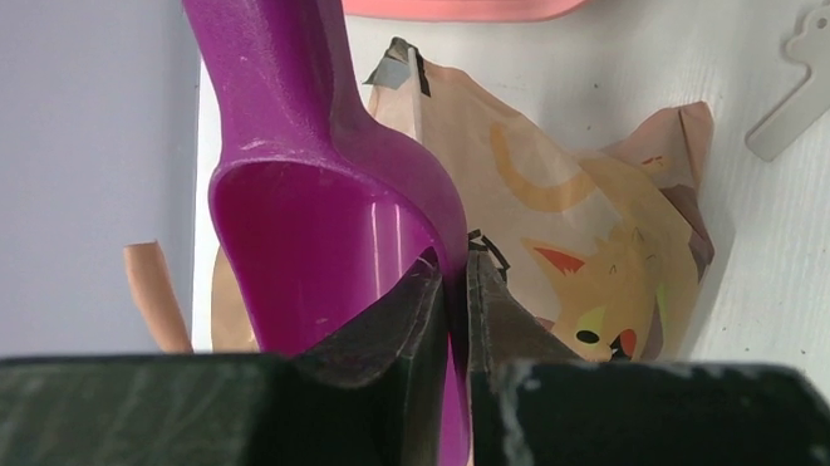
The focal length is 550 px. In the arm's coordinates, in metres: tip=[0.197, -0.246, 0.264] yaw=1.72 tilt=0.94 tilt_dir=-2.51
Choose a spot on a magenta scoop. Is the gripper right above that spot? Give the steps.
Magenta scoop: at (333, 196)
Going straight down, the gripper lands at: (647, 201)
Gap right in the picture ~ -0.030 m
Gap up in the picture ~ 0.017 m
Picture right, in the arm's axes = (cos(yaw), sin(yaw)) = (cos(1.72), sin(1.72)) = (-0.149, 0.989)
Picture up, in the arm's axes = (-sin(yaw), cos(yaw)) = (-0.989, -0.149)
Move = gap right * picture right + gap up * picture up = -0.030 * (-0.149, 0.989) + 0.017 * (-0.989, -0.149) = (-0.012, -0.032) m
Target = tip + move = (0.197, -0.246) + (-0.012, -0.032) = (0.185, -0.278) m
Length of the move = sqrt((-0.012)**2 + (-0.032)**2) = 0.034 m
Lined up (within 0.02 m)? 0.034 >= 0.02, so no
